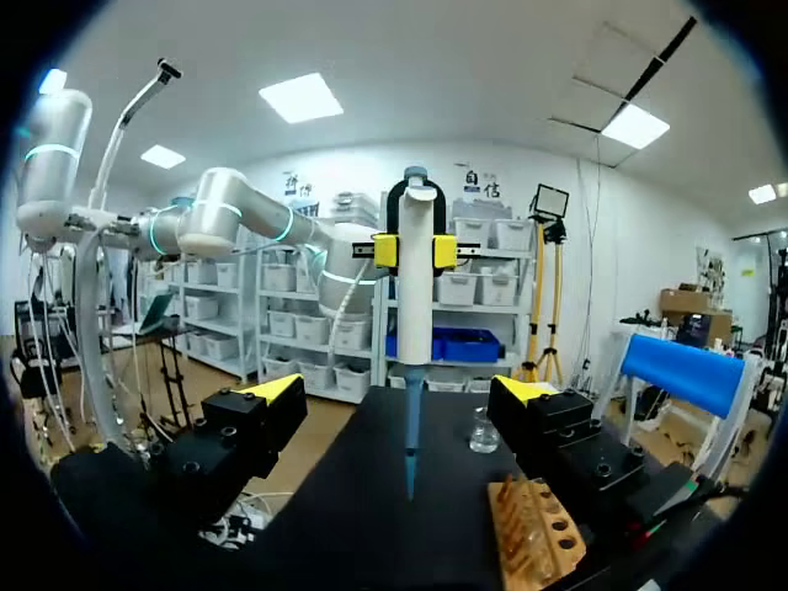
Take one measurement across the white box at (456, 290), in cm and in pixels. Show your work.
Real size ~ 23.0 cm
Opposite edges: (456, 272), (456, 304)
Apparent size = 304 - 272 = 32 px
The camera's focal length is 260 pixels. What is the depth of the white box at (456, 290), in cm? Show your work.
Distance = focal length * real size / apparent size = 260 * 23.0 / 32 = 186.9 cm
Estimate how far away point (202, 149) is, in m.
2.24
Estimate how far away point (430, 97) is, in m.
1.74
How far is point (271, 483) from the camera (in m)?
0.99
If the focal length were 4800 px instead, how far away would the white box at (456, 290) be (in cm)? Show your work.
Distance = focal length * real size / apparent size = 4800 * 23.0 / 32 = 3450.0 cm
